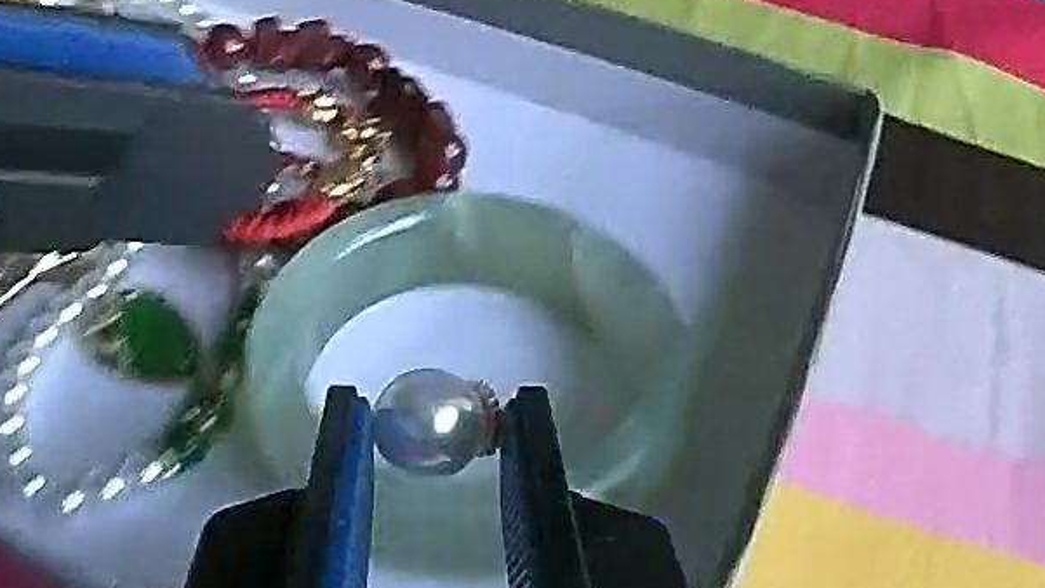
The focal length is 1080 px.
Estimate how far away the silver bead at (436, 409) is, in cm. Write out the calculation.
True span: about 1.3 cm
Edges: (432, 475), (439, 369)
Span in the image = sqrt((439 - 432)^2 + (475 - 369)^2) = 106 px
Depth = focal length * true span / span in the image = 1080 * 1.3 / 106 = 13.2 cm
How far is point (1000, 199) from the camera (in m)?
0.249
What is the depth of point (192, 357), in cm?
19.7
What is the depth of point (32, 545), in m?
0.165
